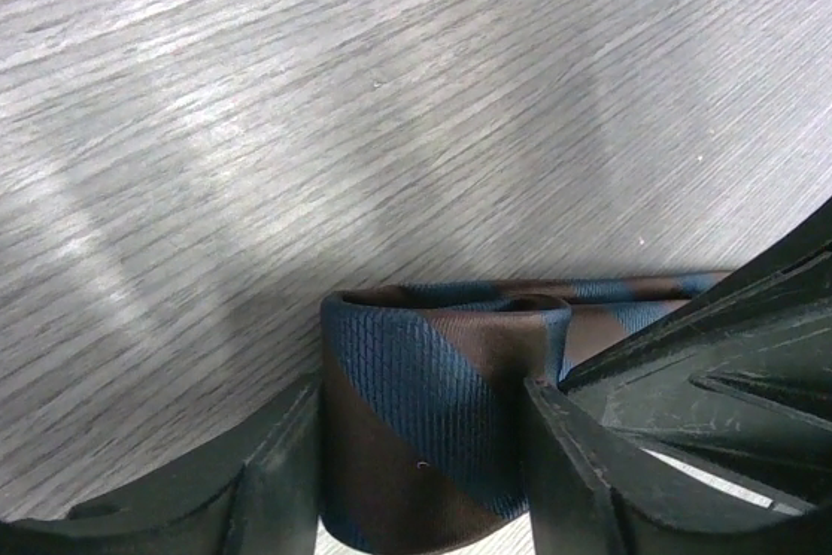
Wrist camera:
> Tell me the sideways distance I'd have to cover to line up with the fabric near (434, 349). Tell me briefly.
Around 0.004 m to the right.
